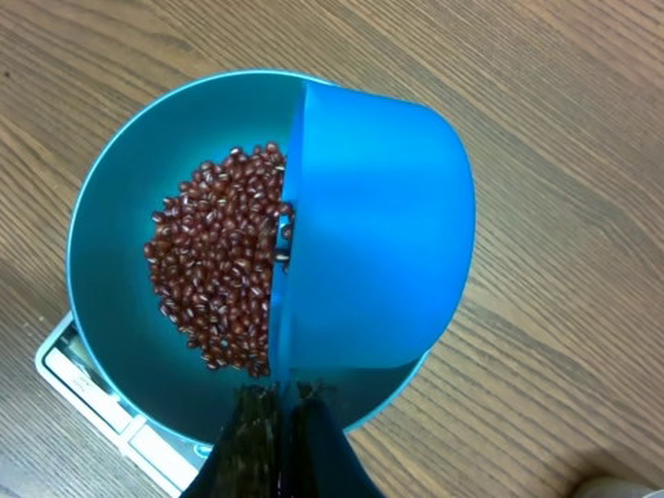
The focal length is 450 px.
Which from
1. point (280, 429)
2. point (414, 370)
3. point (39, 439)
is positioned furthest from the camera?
point (39, 439)

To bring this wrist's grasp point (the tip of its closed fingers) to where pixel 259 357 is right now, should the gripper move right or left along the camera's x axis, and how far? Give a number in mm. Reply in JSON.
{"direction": "left", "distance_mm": 31}

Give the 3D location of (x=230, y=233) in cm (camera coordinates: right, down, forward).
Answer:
(-5.5, -0.9, 23.9)

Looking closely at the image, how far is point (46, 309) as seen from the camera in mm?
277

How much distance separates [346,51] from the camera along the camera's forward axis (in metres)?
0.31

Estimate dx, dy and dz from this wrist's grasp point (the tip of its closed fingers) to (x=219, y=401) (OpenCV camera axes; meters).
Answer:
(-0.049, 0.042, 0.126)

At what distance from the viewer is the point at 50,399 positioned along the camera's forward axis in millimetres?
272

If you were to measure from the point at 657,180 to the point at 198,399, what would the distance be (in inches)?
13.05

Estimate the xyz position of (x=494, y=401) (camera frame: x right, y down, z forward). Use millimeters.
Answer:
(105, 99, 301)

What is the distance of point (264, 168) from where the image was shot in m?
0.25

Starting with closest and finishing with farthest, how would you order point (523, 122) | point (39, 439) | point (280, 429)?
point (280, 429) → point (39, 439) → point (523, 122)

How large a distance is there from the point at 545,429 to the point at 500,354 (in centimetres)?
5.6

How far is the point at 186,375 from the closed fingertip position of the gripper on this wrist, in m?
0.15

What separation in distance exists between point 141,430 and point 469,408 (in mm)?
207

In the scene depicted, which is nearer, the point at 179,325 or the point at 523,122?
the point at 179,325

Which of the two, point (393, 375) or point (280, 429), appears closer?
point (280, 429)

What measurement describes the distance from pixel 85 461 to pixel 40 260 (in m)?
0.13

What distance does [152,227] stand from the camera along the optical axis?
23.9 centimetres

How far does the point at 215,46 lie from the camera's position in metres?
0.30

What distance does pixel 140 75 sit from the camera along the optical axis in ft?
0.97

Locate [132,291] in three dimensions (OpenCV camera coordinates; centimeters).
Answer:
(-10.4, 2.2, 22.6)

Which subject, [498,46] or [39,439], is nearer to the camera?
[39,439]

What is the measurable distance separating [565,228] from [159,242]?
0.26 metres

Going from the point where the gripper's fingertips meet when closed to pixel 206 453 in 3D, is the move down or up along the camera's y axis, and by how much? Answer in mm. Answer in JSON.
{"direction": "down", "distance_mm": 87}

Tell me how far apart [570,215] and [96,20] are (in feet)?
1.16

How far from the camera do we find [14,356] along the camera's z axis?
27.2cm

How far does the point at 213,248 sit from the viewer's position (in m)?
0.24
